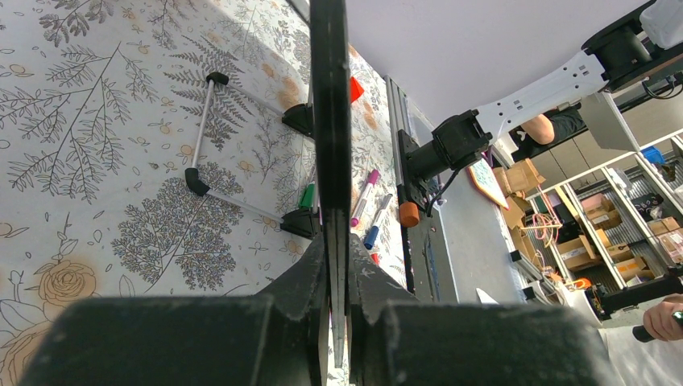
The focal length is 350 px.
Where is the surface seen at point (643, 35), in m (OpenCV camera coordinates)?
(0.447, -0.240, 0.512)

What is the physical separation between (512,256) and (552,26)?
57.6 centimetres

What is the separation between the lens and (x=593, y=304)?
39.82 inches

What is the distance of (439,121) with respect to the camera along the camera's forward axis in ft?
3.246

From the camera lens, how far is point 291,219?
1.149 feet

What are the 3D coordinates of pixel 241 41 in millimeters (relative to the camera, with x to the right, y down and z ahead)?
(-133, -203, 450)

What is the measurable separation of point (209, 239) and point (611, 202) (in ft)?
15.376

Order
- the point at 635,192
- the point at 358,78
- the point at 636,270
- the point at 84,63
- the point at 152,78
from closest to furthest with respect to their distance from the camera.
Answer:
1. the point at 84,63
2. the point at 152,78
3. the point at 358,78
4. the point at 636,270
5. the point at 635,192

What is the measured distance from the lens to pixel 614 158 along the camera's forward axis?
3.898 m

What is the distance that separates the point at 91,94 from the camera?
0.261m

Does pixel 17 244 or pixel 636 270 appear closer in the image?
pixel 17 244

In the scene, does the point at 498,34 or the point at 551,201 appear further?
the point at 551,201

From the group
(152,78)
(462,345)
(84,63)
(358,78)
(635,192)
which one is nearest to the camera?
(462,345)

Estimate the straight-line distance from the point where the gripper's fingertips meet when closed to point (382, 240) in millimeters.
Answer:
341

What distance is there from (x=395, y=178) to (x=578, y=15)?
0.589 m

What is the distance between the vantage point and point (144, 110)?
0.290m

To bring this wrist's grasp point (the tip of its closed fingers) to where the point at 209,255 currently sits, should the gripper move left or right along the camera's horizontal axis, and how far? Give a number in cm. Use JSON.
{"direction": "left", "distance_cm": 10.3}

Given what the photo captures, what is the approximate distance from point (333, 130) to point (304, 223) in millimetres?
301

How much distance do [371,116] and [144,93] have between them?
0.437 m

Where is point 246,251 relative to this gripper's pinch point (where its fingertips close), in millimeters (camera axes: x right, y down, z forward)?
(-82, 29, 151)

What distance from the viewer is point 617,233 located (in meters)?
3.632

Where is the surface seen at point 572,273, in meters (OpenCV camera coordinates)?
(2.513, 0.839, 3.763)

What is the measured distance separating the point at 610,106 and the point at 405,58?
0.666 m

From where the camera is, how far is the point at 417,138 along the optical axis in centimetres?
80.5

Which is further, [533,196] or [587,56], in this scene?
[533,196]

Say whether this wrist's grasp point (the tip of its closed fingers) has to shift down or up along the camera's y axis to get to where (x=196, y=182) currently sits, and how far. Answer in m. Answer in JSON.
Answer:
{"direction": "up", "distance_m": 0.030}

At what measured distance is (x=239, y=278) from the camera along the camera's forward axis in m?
0.283
